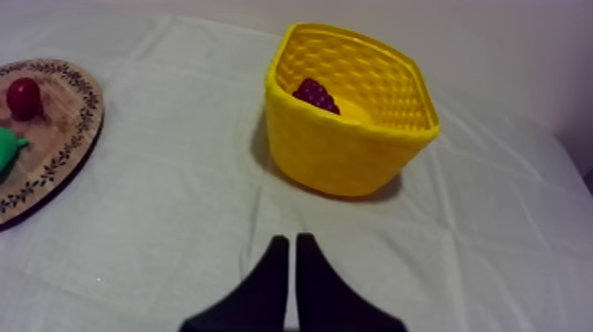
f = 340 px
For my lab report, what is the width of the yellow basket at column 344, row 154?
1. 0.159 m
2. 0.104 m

1. 0.159 m

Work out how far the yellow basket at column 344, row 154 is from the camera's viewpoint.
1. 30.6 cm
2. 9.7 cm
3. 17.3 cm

1. 30.6 cm

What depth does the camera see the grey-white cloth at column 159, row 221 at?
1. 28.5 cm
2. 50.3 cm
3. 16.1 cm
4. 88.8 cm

1. 28.5 cm

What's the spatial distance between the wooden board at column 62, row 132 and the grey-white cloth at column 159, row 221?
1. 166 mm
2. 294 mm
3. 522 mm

1. 166 mm

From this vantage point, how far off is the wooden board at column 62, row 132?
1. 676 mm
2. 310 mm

2. 310 mm

